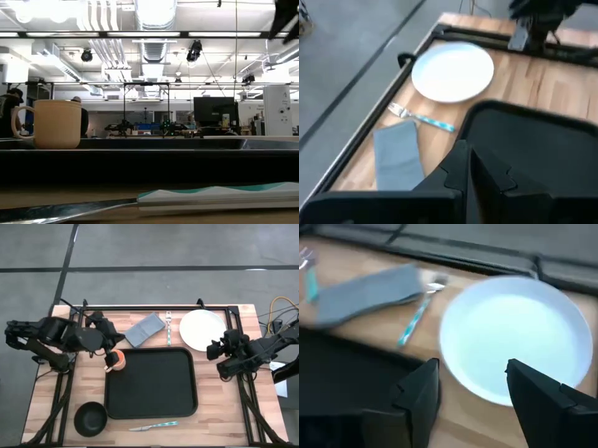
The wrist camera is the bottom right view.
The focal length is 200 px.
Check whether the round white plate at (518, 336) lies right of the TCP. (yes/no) yes
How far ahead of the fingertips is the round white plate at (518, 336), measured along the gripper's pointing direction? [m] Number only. 0.265
